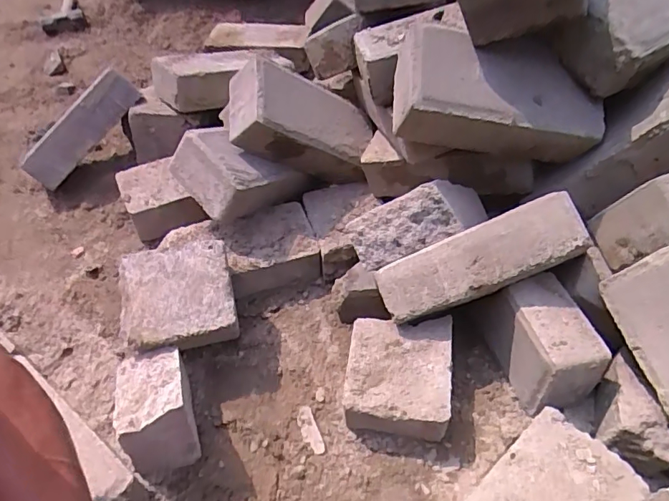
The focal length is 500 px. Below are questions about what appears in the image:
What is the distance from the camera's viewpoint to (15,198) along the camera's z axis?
81.0cm

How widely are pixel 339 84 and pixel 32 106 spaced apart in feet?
2.147

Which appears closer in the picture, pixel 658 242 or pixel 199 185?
pixel 658 242

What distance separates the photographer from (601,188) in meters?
0.522

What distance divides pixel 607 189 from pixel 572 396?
21.4cm

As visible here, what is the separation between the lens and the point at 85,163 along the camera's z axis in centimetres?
87.2

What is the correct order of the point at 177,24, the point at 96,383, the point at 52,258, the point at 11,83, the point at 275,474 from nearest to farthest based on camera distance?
the point at 275,474, the point at 96,383, the point at 52,258, the point at 11,83, the point at 177,24

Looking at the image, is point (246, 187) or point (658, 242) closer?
point (658, 242)

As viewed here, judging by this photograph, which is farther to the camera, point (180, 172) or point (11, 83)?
point (11, 83)

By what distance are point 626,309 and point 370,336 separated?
9.74 inches

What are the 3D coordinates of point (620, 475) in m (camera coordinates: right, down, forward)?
(0.247, 0.194, 0.434)

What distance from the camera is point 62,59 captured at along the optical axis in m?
1.099

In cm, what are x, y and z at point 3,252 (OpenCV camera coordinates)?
(-46.5, 0.3, 70.8)

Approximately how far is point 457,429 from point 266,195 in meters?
0.358

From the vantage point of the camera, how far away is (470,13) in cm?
51.7

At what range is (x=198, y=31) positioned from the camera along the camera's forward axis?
3.794ft

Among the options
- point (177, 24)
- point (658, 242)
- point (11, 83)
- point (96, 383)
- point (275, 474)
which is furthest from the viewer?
point (177, 24)

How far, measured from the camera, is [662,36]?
0.454 metres

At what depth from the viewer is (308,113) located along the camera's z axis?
1.998 ft

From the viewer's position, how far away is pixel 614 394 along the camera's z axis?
496mm

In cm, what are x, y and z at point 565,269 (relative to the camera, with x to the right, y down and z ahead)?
(24.8, 2.0, 54.2)

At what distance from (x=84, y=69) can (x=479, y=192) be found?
2.948ft

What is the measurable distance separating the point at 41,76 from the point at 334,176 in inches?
30.46
